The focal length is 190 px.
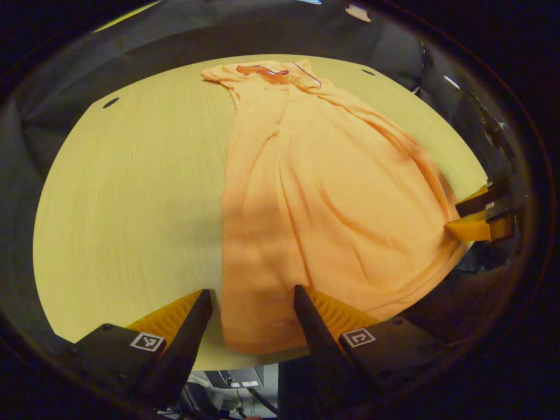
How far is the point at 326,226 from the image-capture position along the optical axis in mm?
167

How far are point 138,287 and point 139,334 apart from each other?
96 mm

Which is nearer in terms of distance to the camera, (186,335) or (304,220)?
(186,335)

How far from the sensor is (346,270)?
0.501 ft

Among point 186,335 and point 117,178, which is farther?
point 117,178

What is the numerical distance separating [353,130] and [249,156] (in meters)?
0.163

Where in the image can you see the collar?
(273, 71)

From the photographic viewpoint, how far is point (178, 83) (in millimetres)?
310

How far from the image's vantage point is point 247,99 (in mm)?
243

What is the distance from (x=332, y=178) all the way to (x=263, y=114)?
0.463ft

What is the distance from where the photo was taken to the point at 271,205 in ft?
0.562

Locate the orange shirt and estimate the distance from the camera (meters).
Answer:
[320, 192], 0.180 meters

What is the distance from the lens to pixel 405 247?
0.546 ft

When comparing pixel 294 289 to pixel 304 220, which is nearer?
pixel 294 289

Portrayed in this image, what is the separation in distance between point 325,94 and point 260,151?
8.28 inches

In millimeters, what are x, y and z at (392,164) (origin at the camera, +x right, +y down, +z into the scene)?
(159, -71, 218)

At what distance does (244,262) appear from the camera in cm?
14.7

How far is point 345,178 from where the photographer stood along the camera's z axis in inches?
7.63

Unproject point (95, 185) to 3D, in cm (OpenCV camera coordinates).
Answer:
(-25.5, -4.3, 16.4)
